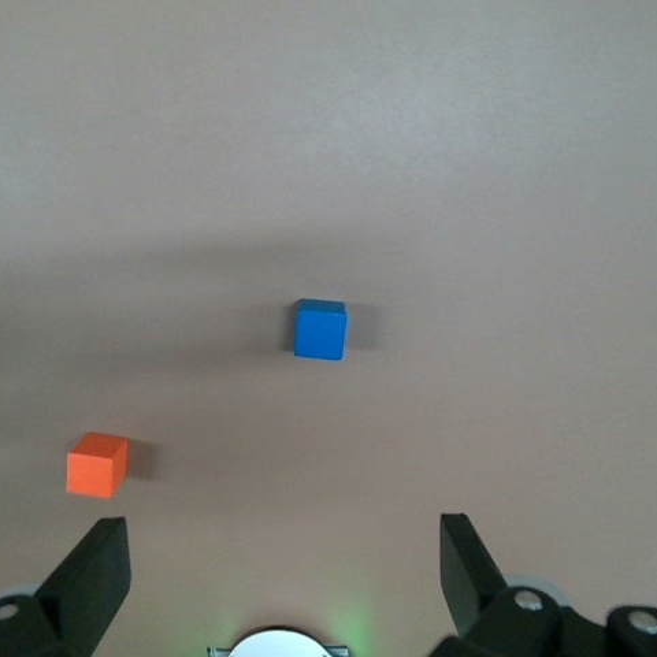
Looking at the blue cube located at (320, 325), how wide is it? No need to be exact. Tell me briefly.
Around 49 millimeters across.
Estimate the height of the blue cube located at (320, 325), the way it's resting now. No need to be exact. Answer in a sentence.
I'd say 49 millimeters.
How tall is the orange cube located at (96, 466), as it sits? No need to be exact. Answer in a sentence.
It stands 53 millimeters high.
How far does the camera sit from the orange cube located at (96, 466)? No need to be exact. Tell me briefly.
Around 574 millimeters.
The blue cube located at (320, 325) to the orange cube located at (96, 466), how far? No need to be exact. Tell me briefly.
roughly 292 millimeters
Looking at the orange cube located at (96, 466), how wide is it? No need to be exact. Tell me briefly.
About 61 millimeters.
